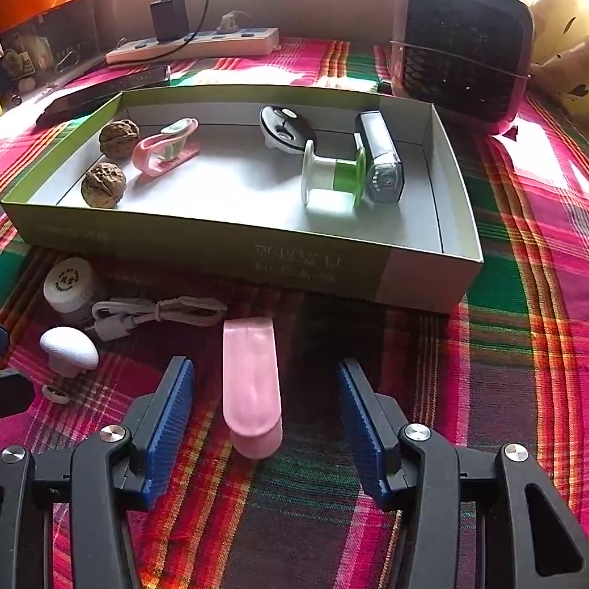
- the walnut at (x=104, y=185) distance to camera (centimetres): 18
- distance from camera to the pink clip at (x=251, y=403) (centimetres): 10
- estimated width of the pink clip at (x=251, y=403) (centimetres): 2
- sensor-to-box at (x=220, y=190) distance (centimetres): 20
